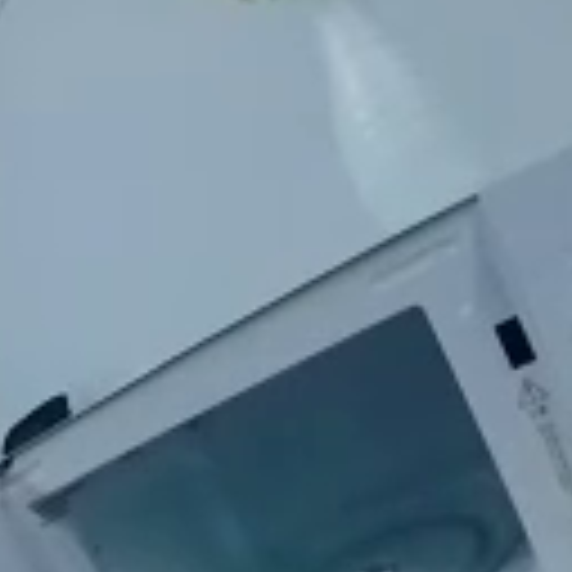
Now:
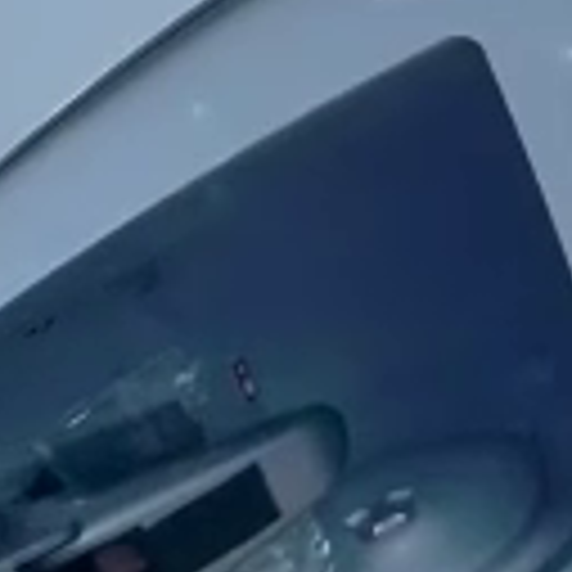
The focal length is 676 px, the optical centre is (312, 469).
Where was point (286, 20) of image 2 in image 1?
[336, 297]
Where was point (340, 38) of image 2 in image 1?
[361, 306]
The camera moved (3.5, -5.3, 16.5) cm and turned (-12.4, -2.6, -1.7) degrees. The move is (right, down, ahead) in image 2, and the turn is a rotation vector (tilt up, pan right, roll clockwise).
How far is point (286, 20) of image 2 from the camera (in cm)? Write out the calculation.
In image 1: (336, 297)
Lens distortion: too large to triangulate
Depth by eye ≈ 13.0 cm
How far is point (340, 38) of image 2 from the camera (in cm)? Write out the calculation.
In image 1: (361, 306)
Lens distortion: too large to triangulate
Depth by eye ≈ 13.0 cm
